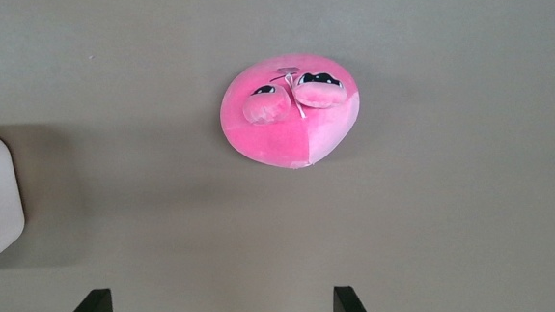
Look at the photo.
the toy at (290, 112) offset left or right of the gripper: Right: 6 cm.
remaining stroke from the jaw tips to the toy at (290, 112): 27 cm.
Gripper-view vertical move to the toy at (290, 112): Up.
